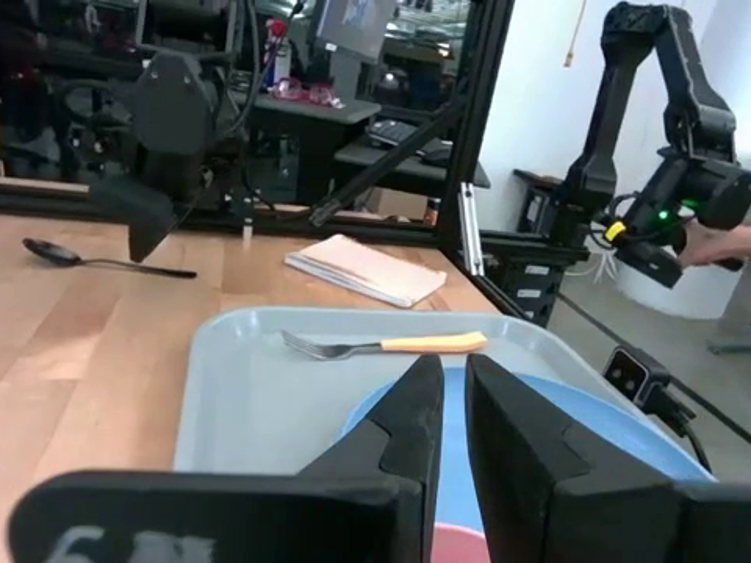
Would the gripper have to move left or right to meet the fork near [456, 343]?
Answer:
Right
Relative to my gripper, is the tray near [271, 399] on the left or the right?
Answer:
Left
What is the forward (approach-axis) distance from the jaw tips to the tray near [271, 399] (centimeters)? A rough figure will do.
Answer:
25 cm
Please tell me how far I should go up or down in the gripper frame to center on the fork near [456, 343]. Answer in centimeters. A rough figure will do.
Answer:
18 cm down
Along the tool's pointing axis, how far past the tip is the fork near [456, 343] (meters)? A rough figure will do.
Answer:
0.38 m
